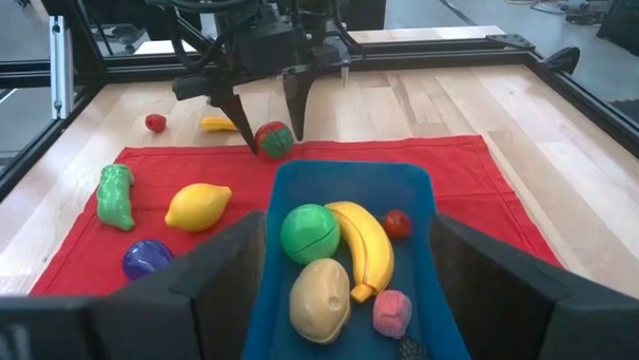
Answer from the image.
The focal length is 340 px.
> Which sits further from the lens, point (430,302) or point (90,226)?
point (90,226)
> What's the z-distance of point (618,64) from the camera? I need it in mm. Roughly is fine.
2437
> So how far away from us is point (209,288) in this picture? I need it in mm. Roughly is fine.
66
> Please tell me the depth of point (636,34) as seen from the camera. I need it in mm. Roughly is fine.
2557
> Checking: how far is point (113,172) from my camera right now? I need it in mm. Roughly is fine.
348
> Compute the norm of the vector from point (636,34) to point (430,302). I need it in mm. Roughly is fine.
3474
> Is point (490,113) in excess of 800 mm from the lens? Write 1 for yes and 0 for no.
0
